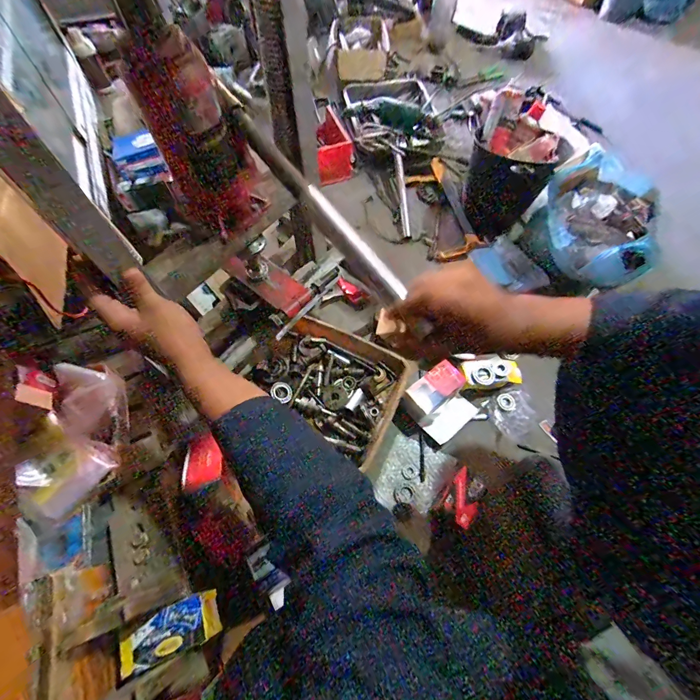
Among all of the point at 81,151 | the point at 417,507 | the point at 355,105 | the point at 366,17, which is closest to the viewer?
the point at 417,507

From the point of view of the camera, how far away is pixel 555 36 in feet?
6.17

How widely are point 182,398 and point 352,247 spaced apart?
1.631 ft

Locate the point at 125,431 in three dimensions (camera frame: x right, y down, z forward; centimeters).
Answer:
(-37.8, 13.7, 58.1)

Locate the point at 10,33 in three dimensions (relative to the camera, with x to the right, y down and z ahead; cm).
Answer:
(-73.0, -68.0, 74.0)

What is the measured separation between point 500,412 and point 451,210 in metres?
0.62

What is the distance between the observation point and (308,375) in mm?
774

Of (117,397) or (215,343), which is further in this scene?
(215,343)

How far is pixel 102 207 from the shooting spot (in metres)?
0.88

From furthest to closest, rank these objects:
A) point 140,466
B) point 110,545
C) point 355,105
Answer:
point 355,105 → point 140,466 → point 110,545

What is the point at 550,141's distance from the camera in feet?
2.70

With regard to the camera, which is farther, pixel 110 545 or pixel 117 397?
pixel 117 397

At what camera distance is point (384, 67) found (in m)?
1.31

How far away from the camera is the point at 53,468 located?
50.1cm

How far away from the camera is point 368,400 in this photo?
2.494 feet

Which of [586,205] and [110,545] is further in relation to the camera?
[586,205]

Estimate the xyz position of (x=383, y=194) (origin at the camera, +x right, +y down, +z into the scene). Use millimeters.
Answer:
(106, -493, 1092)

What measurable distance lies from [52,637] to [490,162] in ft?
3.67

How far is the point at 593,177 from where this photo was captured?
2.498 feet

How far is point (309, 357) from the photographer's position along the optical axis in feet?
2.63

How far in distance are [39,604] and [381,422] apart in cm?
56.2

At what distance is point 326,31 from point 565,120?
3.018ft

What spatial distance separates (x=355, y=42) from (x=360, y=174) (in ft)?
2.17
